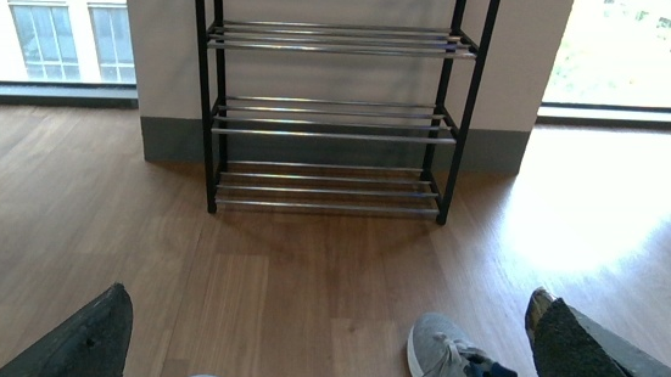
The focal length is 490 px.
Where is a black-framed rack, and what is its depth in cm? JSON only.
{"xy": [263, 183], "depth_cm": 113.5}
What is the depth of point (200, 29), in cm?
84.7
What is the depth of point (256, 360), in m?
0.705
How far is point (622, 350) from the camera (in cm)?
7.9
